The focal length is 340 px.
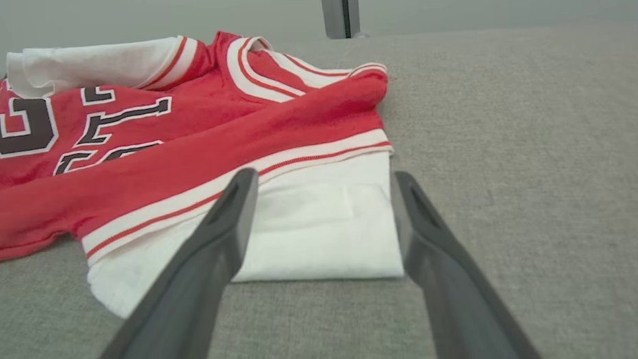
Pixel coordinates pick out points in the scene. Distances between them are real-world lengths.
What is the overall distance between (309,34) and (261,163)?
506 millimetres

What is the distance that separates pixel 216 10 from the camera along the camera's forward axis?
61.1 cm

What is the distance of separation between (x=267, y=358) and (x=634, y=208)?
16.7cm

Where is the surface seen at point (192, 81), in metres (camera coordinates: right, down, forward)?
(-0.105, -0.082, 0.278)

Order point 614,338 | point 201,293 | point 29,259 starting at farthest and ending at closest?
point 29,259, point 614,338, point 201,293

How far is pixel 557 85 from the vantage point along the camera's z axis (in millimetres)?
212

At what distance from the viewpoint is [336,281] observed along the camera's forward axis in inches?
5.52

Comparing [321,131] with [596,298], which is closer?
[596,298]

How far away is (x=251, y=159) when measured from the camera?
7.19 inches

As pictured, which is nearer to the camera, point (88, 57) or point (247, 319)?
point (247, 319)

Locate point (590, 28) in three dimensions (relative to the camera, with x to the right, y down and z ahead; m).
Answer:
(0.238, -0.132, 0.275)

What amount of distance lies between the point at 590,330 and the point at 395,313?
6.7 centimetres

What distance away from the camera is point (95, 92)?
0.223m

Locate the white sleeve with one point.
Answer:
[316, 227]

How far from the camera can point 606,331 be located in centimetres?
11.3

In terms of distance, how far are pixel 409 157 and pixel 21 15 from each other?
91.6cm

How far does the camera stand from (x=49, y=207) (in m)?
0.172

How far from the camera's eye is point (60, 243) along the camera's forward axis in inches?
6.96
